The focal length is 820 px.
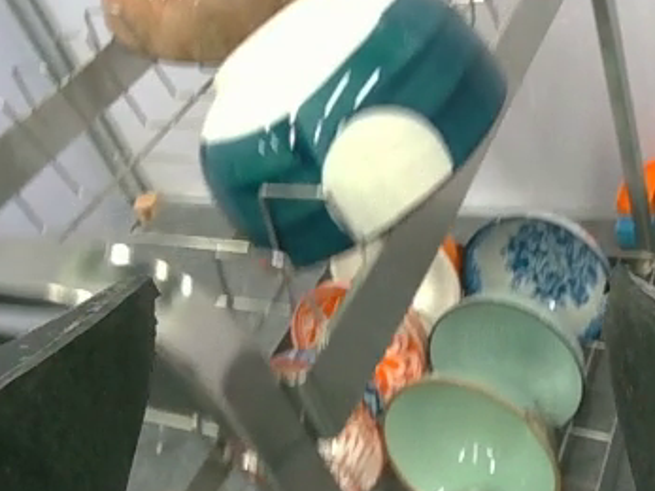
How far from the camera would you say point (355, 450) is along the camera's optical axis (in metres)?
0.59

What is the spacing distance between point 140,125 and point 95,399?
931 millimetres

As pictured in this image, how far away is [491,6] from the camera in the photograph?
0.35 meters

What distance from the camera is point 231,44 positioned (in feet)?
1.46

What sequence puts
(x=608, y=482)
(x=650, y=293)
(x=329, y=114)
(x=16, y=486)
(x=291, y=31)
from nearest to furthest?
(x=16, y=486), (x=650, y=293), (x=329, y=114), (x=291, y=31), (x=608, y=482)

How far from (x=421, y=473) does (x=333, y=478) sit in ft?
1.06

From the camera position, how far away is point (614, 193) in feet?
2.54

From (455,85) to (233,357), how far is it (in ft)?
0.37

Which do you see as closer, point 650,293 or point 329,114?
point 650,293

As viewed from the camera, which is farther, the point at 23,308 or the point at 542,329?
the point at 542,329

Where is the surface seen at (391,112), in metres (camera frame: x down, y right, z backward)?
(-0.041, 0.020, -0.247)

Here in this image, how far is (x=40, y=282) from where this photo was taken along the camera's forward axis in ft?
0.76

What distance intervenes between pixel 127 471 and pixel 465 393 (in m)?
0.39

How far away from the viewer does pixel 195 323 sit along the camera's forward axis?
20.6cm

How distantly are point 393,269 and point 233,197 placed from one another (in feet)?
0.19

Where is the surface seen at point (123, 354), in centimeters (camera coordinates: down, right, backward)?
(1.7, -3.2, -13.3)

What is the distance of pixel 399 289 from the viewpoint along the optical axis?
0.26 meters

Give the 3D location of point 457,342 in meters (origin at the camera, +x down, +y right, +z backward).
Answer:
(0.066, 0.090, -0.560)

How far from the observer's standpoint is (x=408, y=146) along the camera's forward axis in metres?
0.25

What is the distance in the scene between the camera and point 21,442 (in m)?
0.10

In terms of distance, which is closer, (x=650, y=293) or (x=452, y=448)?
(x=650, y=293)

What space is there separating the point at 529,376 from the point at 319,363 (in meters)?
0.35

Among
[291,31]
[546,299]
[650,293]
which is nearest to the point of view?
[650,293]
